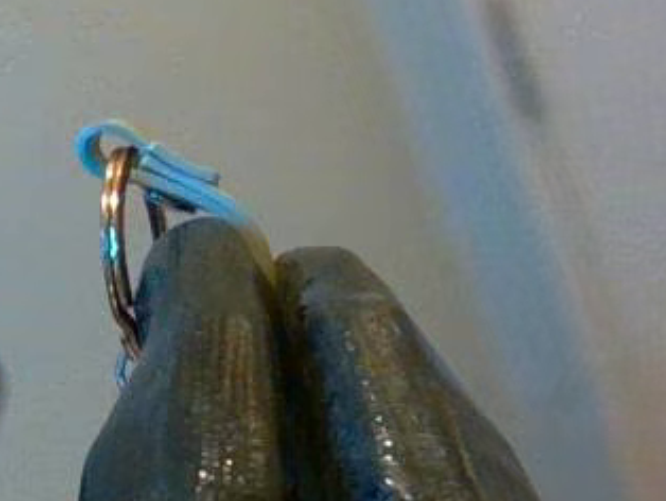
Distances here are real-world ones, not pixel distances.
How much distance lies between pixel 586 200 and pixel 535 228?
6.0cm

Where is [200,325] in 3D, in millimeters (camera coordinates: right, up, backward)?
(-11, -6, -71)

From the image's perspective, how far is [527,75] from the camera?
2.699 ft

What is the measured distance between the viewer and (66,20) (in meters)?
0.601

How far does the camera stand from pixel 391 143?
2.728 feet

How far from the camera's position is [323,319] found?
2.96 inches

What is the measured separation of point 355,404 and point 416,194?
0.782m

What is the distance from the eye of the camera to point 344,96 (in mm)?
810

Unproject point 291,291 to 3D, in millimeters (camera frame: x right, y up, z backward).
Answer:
(-4, -4, -82)

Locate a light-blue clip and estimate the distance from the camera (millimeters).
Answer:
[153,164], 114 millimeters

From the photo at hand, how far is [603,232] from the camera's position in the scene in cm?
81.1

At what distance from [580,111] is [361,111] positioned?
191mm

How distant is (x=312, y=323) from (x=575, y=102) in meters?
0.765

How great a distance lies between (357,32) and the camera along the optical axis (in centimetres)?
82.6

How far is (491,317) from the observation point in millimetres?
889

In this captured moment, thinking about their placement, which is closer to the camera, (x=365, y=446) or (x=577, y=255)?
(x=365, y=446)

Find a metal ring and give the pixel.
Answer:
(115, 236)

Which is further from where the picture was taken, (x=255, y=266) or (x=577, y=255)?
(x=577, y=255)
